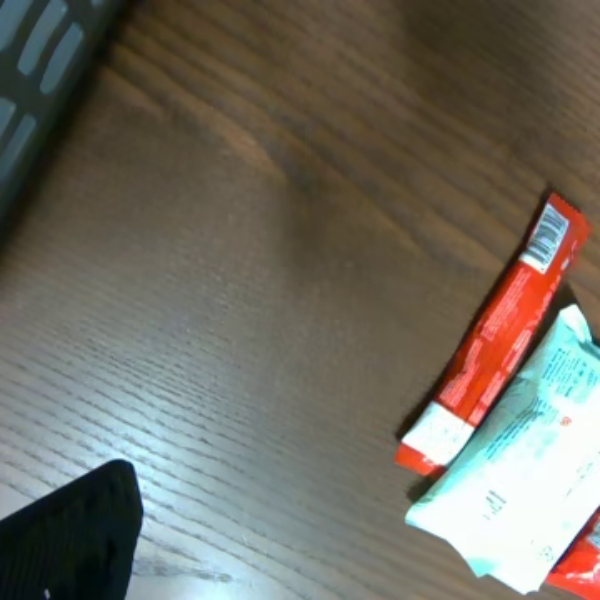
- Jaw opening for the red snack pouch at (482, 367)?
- about 28 mm
